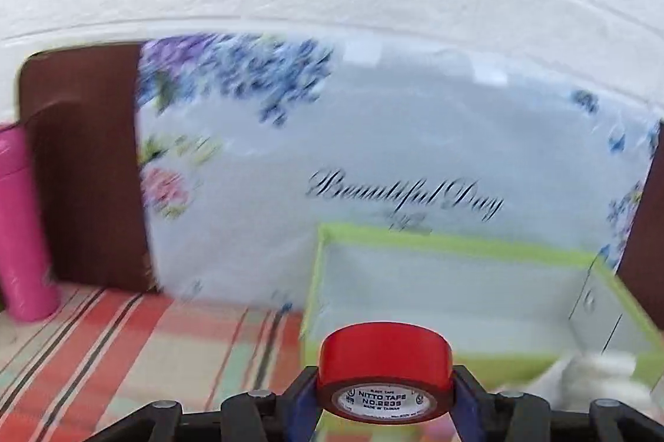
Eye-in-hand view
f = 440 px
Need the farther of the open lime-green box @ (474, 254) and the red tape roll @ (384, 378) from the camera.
Depth comparison of the open lime-green box @ (474, 254) and the red tape roll @ (384, 378): the farther is the open lime-green box.
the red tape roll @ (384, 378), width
The red tape roll @ (384, 378) is roughly 4.2 centimetres across.
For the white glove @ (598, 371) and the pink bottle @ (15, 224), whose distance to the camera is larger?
Depth comparison of the white glove @ (598, 371) and the pink bottle @ (15, 224): the farther is the pink bottle.
